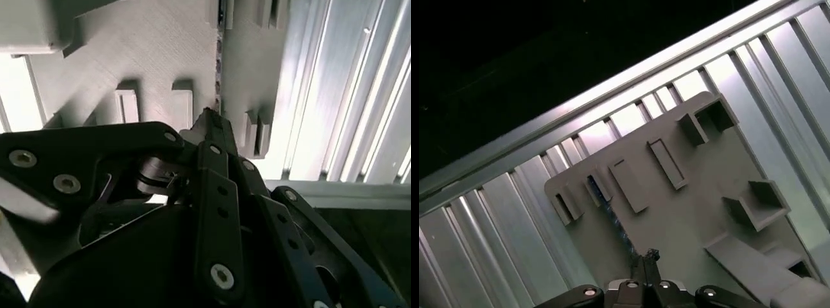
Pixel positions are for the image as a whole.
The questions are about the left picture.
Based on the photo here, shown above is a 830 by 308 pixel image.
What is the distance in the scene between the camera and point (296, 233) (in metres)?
0.095

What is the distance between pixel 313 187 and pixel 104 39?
25.0 cm

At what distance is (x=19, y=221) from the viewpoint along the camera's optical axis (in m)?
0.071

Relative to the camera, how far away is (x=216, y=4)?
0.203 meters

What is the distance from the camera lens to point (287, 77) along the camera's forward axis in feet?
0.854

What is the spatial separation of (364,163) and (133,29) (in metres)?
0.254

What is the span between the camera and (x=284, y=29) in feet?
0.768

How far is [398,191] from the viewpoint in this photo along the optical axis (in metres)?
0.332

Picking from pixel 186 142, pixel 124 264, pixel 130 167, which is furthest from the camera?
pixel 186 142

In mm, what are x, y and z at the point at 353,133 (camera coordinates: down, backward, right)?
(-20, -293, 140)

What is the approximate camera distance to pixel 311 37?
24.4 centimetres

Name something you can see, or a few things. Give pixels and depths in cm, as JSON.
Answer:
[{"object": "slotted block", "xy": [222, 0], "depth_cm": 20.1}]

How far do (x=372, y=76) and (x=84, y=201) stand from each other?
0.268 meters

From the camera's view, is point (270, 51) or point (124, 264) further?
point (270, 51)

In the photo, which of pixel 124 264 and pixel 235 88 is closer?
pixel 124 264

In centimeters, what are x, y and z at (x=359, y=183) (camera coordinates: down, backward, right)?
(3.1, -32.5, 16.2)

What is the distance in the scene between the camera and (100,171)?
0.090 metres

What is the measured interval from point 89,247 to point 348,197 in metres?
0.325
